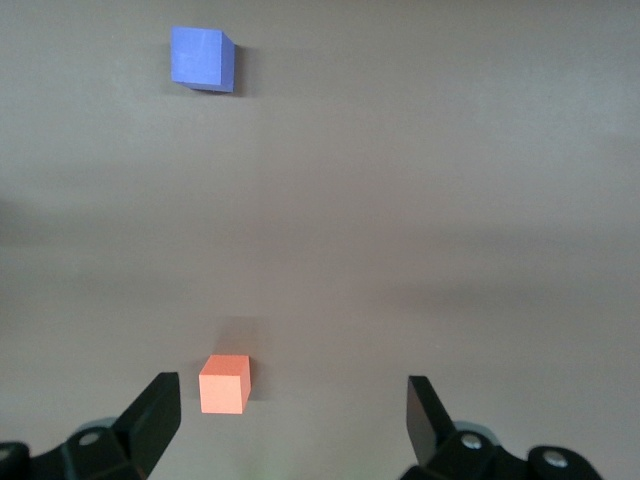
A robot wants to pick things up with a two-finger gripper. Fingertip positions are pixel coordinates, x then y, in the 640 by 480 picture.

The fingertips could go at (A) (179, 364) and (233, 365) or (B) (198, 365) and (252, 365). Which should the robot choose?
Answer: B

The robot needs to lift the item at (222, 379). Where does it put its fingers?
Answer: [[201, 366], [250, 397]]

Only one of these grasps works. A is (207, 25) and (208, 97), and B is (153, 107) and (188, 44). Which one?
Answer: A

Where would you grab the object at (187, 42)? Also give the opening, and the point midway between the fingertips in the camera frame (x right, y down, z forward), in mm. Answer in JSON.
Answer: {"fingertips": [[169, 62], [239, 64]], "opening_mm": 88, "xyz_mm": [-147, -223, 481]}

